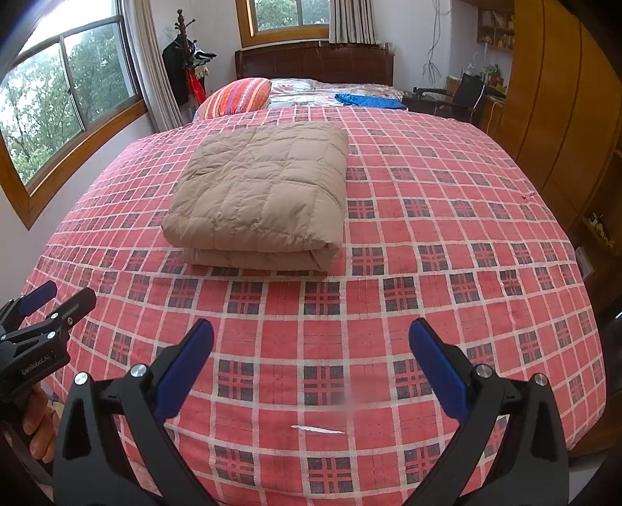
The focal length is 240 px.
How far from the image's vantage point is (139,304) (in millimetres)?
269

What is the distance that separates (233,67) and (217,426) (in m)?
3.055

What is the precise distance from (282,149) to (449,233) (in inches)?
10.72

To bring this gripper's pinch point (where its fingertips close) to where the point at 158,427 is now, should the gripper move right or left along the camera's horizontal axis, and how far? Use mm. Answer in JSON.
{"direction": "left", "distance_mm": 44}

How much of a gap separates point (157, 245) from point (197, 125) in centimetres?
61.9

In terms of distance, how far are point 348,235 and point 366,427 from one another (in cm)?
23.4

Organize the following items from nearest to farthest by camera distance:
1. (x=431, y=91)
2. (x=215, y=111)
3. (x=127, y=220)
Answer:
(x=127, y=220)
(x=215, y=111)
(x=431, y=91)

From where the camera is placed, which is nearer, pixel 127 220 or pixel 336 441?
pixel 336 441

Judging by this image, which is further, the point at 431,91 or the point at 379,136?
the point at 431,91

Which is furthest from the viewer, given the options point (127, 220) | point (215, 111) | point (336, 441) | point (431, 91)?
point (431, 91)

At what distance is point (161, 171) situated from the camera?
49.9cm

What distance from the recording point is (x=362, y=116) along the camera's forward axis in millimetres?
602

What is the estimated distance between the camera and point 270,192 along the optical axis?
0.247m

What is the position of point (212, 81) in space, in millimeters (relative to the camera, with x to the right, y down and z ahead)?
(-1202, -2086, 2084)

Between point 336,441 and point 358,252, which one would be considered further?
point 358,252

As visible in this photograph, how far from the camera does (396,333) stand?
0.232 m

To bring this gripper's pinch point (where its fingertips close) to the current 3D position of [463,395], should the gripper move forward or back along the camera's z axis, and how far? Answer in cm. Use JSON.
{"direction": "back", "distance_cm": 7.2}

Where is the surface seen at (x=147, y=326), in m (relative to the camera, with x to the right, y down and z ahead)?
(-0.217, 0.092, 0.248)

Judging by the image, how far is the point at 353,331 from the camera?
23.8 cm

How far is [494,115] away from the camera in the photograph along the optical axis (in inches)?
48.98

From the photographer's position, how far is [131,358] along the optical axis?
219 mm

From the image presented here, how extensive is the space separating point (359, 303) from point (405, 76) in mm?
2809

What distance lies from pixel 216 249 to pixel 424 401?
27.4 cm

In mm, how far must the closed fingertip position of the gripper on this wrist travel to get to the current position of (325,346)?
116

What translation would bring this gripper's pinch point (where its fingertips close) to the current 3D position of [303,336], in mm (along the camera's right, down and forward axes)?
(-11, 47, 109)

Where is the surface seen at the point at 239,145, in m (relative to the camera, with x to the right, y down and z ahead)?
(-0.115, -0.174, 0.333)

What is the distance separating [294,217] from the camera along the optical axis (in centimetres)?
23.7
